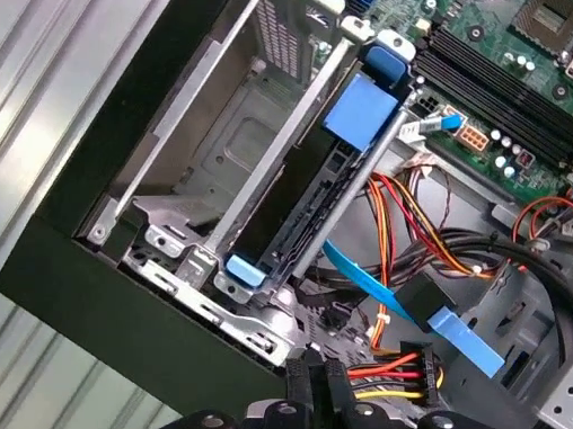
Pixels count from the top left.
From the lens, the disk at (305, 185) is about 19.2 cm away.
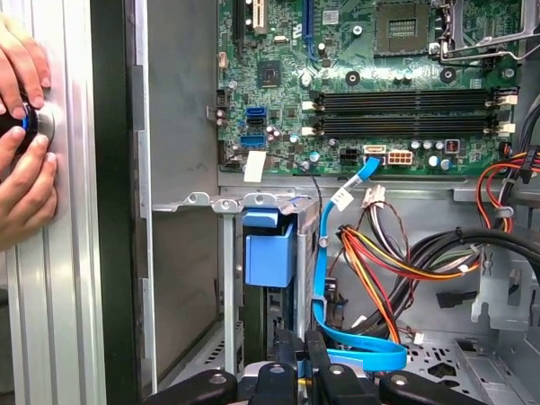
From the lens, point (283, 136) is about 31.5 cm away.
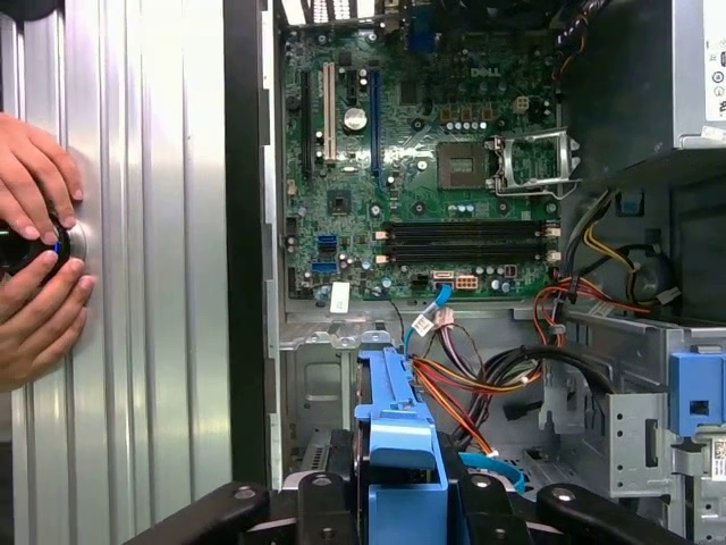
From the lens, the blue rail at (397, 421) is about 12.7 cm away.
